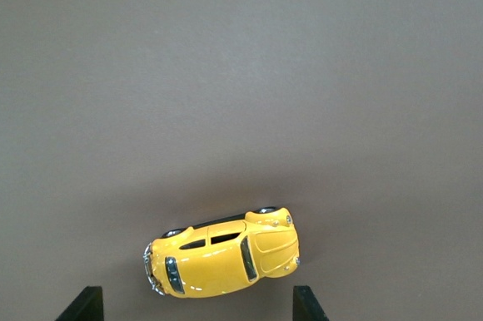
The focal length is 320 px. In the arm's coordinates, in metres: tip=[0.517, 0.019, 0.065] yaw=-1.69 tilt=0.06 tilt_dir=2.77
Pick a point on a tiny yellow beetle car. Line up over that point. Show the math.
Tiny yellow beetle car: pixel (213, 258)
Where the gripper would land: (204, 257)
Error right in the image ≈ 0.005 m
Error up in the image ≈ 0.000 m
Image right, in the arm's axes = (cos(yaw), sin(yaw)) = (cos(-1.69), sin(-1.69)) = (-0.119, -0.993)
Image up, in the arm's axes = (-sin(yaw), cos(yaw)) = (0.993, -0.119)
Move = error right × image right + error up × image up = 0.005 × (-0.119, -0.993) + 0.000 × (0.993, -0.119) = (-0.001, -0.005) m
Target = tip + move = (0.517, 0.019) + (-0.001, -0.005) = (0.516, 0.014) m
Distance to move = √((-0.001)² + (-0.005)²) = 0.005 m
Lined up before the move (within 0.02 m)? 0.005 < 0.02, so yes
